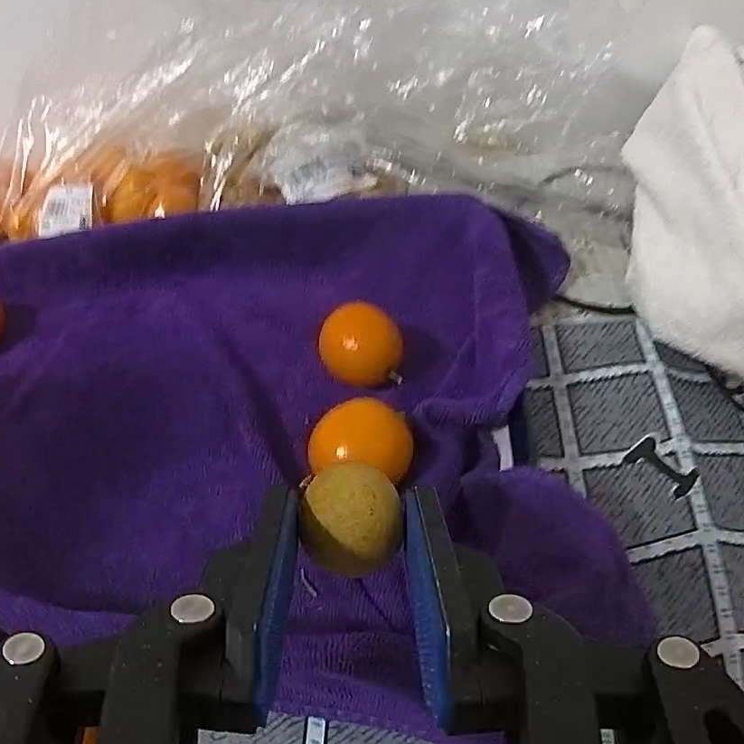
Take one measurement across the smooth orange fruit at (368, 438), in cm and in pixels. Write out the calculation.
Physical size ≈ 3.3 cm
Edges: (312, 431), (413, 445)
Apparent size = √((413 - 312)² + (445 - 431)²) = 102 px
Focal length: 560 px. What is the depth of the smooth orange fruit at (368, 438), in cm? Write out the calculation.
Distance = focal length × physical size / apparent size = 560 × 3.3 / 102 = 18.1 cm
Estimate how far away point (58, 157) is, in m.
0.349
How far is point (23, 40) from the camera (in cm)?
33.9
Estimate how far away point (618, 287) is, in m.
0.252
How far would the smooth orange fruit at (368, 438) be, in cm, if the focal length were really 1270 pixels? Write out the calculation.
Distance = focal length × physical size / apparent size = 1270 × 3.3 / 102 = 41.1 cm
